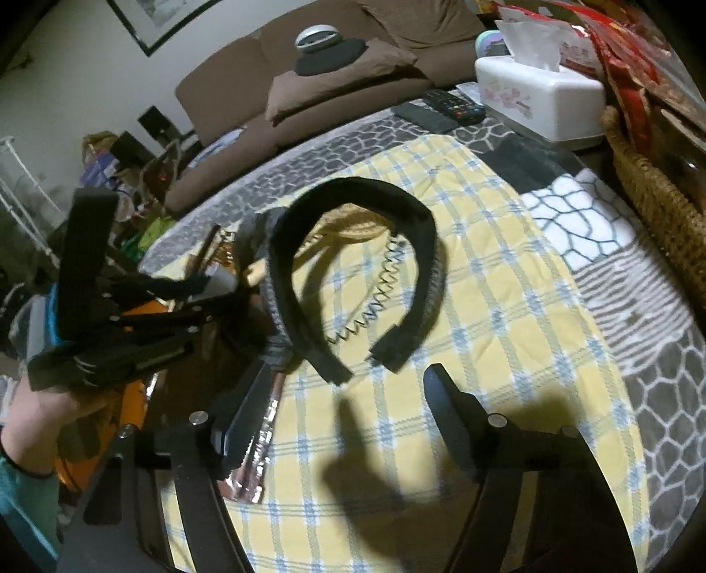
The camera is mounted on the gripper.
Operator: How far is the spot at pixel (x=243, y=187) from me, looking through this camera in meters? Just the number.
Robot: 0.496
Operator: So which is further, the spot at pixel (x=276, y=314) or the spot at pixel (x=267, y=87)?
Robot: spot at pixel (x=267, y=87)
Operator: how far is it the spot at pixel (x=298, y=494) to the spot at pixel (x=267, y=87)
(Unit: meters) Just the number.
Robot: 1.629
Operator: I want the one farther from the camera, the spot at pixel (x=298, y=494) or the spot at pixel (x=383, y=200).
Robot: spot at pixel (x=383, y=200)
